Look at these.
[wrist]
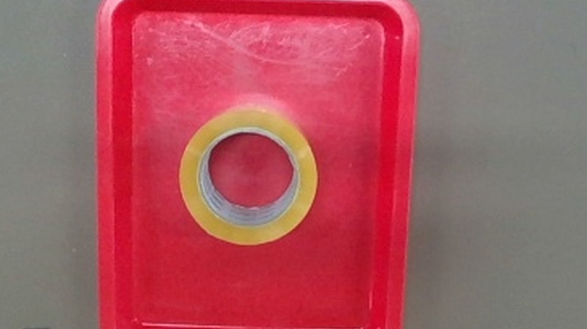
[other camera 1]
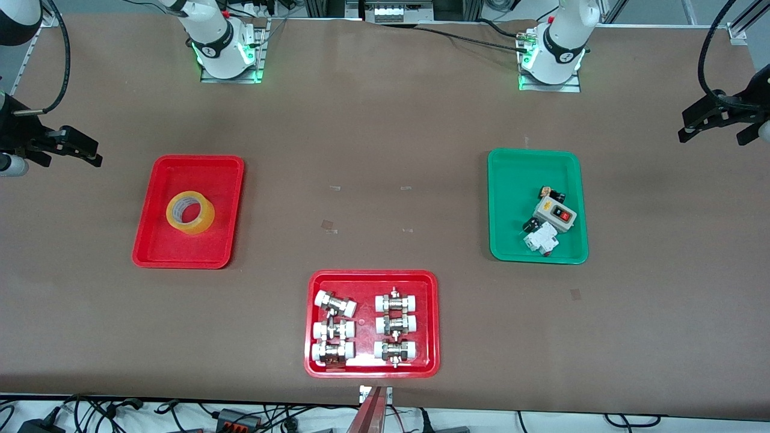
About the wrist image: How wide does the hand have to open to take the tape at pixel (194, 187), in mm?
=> Around 110 mm.
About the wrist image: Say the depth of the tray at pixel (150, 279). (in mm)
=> Around 568 mm.
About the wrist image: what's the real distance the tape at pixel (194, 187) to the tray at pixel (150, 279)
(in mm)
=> Around 120 mm.
